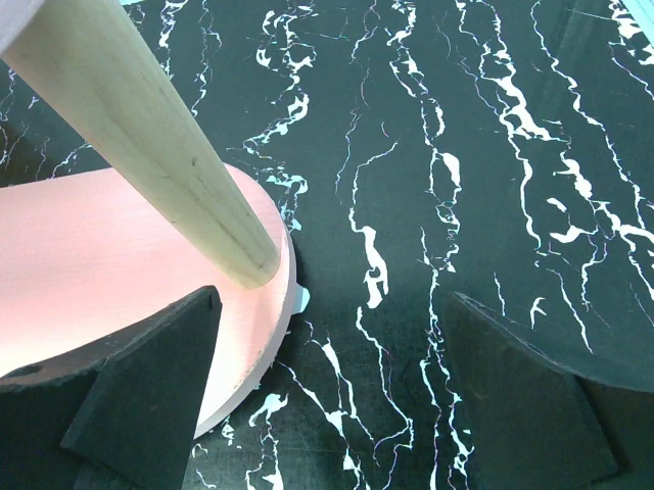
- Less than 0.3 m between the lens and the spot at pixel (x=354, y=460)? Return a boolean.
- true
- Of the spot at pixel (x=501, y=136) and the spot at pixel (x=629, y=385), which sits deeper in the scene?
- the spot at pixel (x=501, y=136)
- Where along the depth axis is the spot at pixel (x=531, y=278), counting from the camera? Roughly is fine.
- 0.21 m
